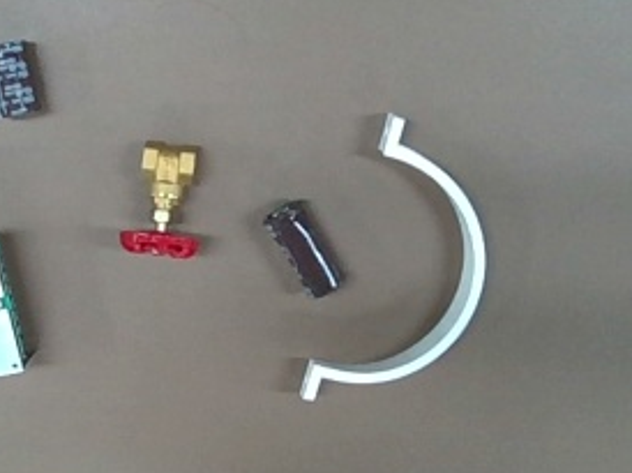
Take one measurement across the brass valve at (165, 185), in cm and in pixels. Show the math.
Physical span: about 5.4 cm
Edges: (159, 229), (171, 146)
Span in the image = sqrt((171 - 159)^2 + (229 - 146)^2) = 84 px
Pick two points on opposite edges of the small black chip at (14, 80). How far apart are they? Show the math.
Physical span: about 4.8 cm
Edges: (5, 42), (23, 116)
Span in the image = sqrt((23 - 5)^2 + (116 - 42)^2) = 76 px
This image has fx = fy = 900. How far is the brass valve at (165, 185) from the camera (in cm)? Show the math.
Depth = focal length * physical span / span in the image = 900 * 5.4 / 84 = 57.9 cm
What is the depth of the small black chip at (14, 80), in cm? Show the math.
Depth = focal length * physical span / span in the image = 900 * 4.8 / 76 = 56.8 cm
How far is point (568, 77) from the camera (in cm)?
58.3
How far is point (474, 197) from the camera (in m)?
0.60
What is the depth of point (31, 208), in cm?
61.0
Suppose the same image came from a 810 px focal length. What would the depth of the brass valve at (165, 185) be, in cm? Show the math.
Depth = focal length * physical span / span in the image = 810 * 5.4 / 84 = 52.1 cm
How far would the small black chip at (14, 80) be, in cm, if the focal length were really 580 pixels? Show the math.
Depth = focal length * physical span / span in the image = 580 * 4.8 / 76 = 36.6 cm
